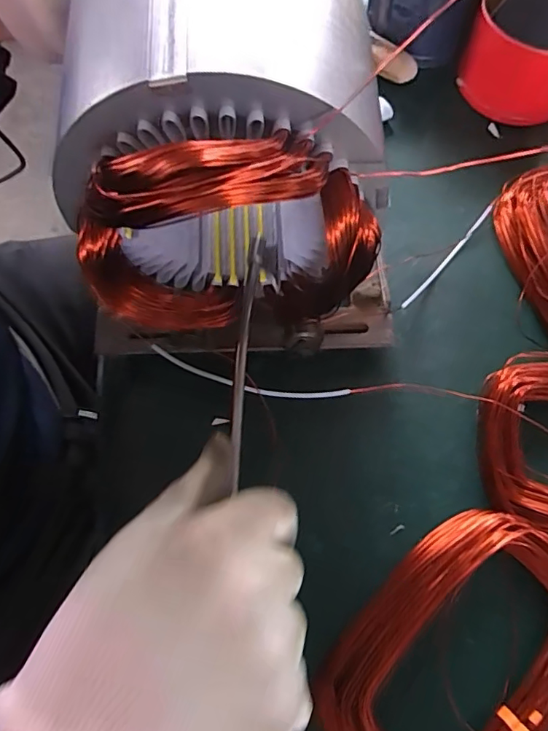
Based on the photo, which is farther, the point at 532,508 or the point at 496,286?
the point at 496,286

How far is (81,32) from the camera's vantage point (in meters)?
0.280

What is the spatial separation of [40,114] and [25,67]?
118 millimetres

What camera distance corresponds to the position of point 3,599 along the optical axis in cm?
41.3

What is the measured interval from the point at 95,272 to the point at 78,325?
308 millimetres

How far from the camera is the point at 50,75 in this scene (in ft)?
5.071

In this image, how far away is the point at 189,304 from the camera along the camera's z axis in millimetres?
306

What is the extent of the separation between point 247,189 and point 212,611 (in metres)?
0.154

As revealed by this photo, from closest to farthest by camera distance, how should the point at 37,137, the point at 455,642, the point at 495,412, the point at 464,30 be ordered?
the point at 455,642, the point at 495,412, the point at 464,30, the point at 37,137

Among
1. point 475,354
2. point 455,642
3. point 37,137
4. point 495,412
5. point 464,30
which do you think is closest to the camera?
point 455,642

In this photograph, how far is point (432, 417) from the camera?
354 millimetres

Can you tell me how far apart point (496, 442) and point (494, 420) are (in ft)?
0.046

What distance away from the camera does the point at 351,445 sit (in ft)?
1.109

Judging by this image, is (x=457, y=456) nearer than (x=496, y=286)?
Yes

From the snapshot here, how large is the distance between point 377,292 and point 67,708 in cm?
28.8

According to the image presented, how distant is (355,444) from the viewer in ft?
1.111

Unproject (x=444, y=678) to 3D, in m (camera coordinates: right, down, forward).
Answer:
(0.101, 0.185, 0.279)

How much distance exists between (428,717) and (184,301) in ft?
0.909

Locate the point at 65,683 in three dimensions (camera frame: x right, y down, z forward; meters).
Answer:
(-0.068, 0.106, 0.167)

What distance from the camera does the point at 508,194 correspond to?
41.9 cm

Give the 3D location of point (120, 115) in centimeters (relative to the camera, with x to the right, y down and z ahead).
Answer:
(-5.8, -9.5, 21.1)

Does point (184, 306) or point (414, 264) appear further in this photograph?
point (414, 264)

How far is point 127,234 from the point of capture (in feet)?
0.883
